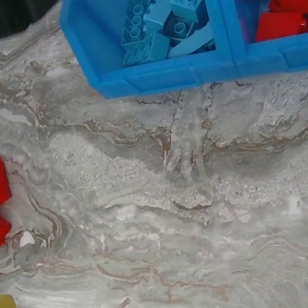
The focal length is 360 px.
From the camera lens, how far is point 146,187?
1.249ft

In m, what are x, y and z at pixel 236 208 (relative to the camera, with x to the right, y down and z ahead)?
(0.077, 0.051, 0.330)

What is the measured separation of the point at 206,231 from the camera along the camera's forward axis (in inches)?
13.22

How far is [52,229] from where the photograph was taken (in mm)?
418

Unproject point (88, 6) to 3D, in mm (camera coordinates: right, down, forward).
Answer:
(-65, -147, 375)

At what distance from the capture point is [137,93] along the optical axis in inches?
15.39

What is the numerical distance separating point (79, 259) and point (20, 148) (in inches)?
6.98

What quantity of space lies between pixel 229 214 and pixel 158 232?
7.4 centimetres

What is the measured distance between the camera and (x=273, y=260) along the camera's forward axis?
0.986 feet

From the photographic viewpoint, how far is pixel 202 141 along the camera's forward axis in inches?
14.54

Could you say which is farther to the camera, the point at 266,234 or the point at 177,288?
the point at 177,288

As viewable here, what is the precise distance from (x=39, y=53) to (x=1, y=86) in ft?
0.242

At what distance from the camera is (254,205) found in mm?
324

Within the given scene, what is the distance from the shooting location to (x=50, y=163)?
1.484ft

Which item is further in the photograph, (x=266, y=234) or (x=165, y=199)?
(x=165, y=199)

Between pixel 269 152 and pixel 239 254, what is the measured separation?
3.86 inches

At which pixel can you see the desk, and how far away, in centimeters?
(260, 226), 31.5 centimeters

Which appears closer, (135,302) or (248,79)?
(135,302)
